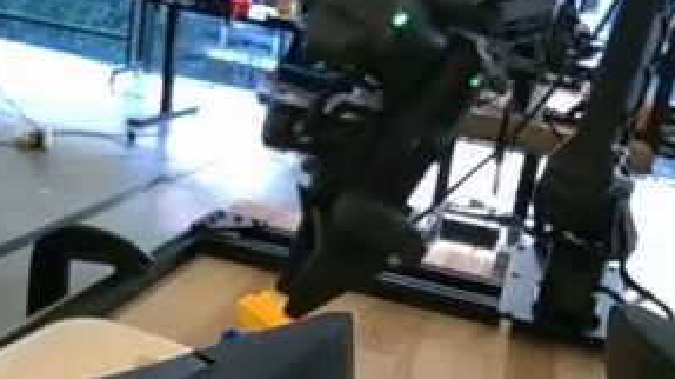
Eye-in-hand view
Depth to the surface at (x=107, y=92), please. In cm, please.
480.2 cm.
Please tell me the depth of the surface at (x=250, y=342) as seen from the camera. In cm, please.
9.1 cm.
From the camera's viewpoint, is the surface at (x=231, y=307) closer in than the surface at (x=323, y=326)? Return a boolean.
False
distance from camera to the surface at (x=398, y=309) (cm)?
72.1 cm.
Report the depth value at the surface at (x=1, y=48). In cm, please.
507.5 cm.
Find the real distance, not the image one, between the surface at (x=250, y=342) and the surface at (x=1, y=48). In cm, please.
549.1 cm.
So how far away from us is the surface at (x=64, y=147) in this picture (cm)?
402.3 cm.
Between the surface at (x=398, y=309) and the surface at (x=107, y=92), what's the distance (cm)?
438.6 cm.
